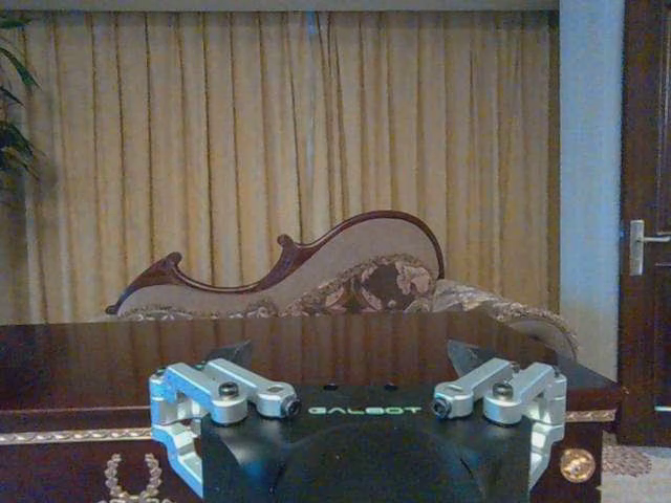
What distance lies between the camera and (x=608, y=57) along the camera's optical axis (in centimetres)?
184.9

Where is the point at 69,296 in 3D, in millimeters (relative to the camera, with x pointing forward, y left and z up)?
(2524, 1620, -256)

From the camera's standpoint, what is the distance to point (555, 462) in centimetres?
50.1

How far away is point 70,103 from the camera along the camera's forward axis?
2.481 m

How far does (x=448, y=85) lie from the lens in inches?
102.86

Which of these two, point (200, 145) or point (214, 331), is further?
point (200, 145)

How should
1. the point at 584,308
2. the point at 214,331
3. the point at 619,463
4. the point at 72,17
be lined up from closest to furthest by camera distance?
the point at 214,331 → the point at 619,463 → the point at 584,308 → the point at 72,17

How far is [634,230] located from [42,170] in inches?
125.66

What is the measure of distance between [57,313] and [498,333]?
2710mm

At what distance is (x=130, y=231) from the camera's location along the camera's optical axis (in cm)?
255.1

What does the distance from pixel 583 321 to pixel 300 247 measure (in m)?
1.497

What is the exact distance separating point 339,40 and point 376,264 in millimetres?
1575

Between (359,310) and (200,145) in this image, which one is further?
(200,145)

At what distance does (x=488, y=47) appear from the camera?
8.578 feet

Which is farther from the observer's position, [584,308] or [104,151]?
[104,151]

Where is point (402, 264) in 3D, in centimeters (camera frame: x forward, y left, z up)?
(184.0, -31.9, -4.4)

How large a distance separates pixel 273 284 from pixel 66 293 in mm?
1414

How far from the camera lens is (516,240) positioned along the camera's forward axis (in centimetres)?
268.9

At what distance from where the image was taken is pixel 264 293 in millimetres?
2055

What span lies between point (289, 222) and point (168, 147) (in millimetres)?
882

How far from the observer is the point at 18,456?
47.7 centimetres

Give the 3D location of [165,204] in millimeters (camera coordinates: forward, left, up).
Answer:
(2544, 1031, 311)

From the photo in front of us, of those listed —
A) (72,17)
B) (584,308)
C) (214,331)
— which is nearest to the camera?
(214,331)
